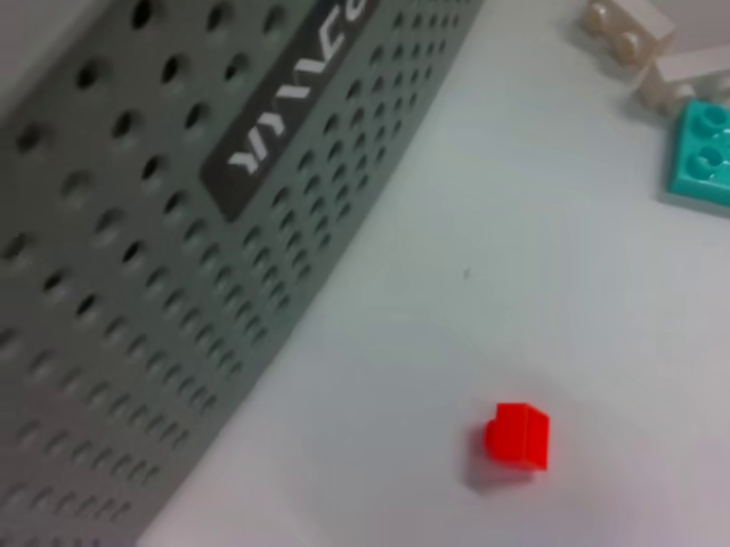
Please tell me the depth of the spot at [51, 482] as seen from the camera. (Unit: inches) -> ~4.7 inches
Which one is farther, camera-wise: the spot at [436, 310] or the spot at [181, 329]? -> the spot at [436, 310]
Compare the depth of the spot at [476, 356] and the spot at [102, 490]; which is closer to the camera? -> the spot at [102, 490]
Could you estimate how far the spot at [265, 259] is from the camera in inches? -> ~6.0 inches
Distance of the spot at [152, 339] from the lens in inches? -> ~4.9 inches
